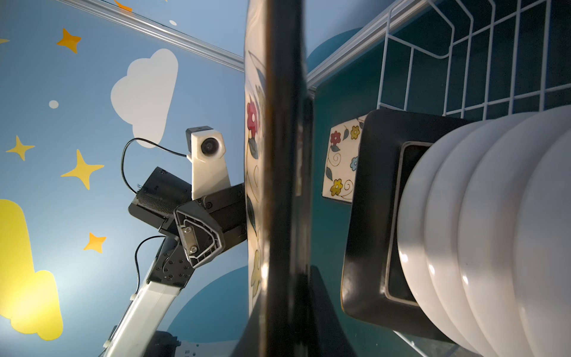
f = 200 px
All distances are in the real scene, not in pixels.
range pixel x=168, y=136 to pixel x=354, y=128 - 24 inches
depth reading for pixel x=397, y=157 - 8 inches
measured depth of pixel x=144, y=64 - 26 inches
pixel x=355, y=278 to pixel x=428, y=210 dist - 4 inches
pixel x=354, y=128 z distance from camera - 21 inches
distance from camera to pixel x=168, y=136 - 27 inches
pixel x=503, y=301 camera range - 5 inches
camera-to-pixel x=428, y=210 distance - 6 inches
